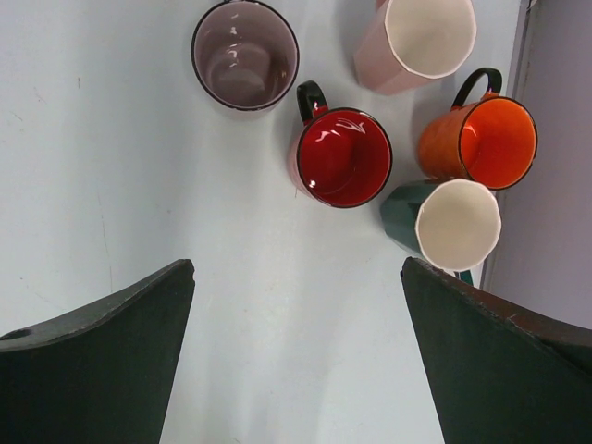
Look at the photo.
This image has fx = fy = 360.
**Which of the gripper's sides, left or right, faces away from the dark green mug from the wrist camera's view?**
left

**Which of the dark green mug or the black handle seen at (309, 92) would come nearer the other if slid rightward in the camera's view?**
the black handle

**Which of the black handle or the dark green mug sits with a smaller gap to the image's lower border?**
the dark green mug

